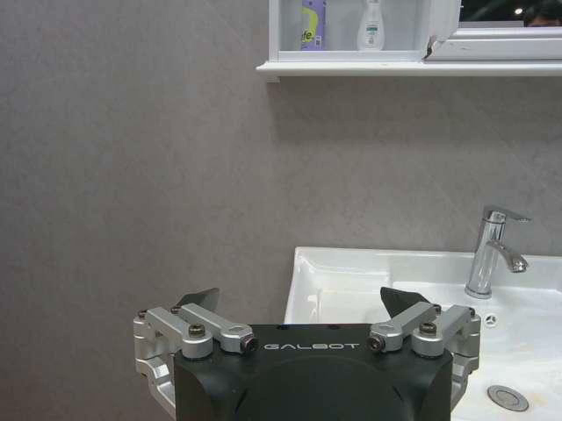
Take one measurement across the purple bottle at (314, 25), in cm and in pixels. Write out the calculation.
Physical size ≈ 3.8 cm
Edge pixels: (303, 25), (324, 25)
Apparent size = 324 − 303 = 21 px
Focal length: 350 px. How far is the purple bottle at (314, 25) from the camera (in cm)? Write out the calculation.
Distance from the camera = focal length × physical size / apparent size = 350 × 3.8 / 21 = 63.3 cm
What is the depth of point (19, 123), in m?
0.81
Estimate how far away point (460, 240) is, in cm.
78.1
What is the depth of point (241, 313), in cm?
88.1
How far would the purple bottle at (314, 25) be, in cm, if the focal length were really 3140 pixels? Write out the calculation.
Distance from the camera = focal length × physical size / apparent size = 3140 × 3.8 / 21 = 568.2 cm
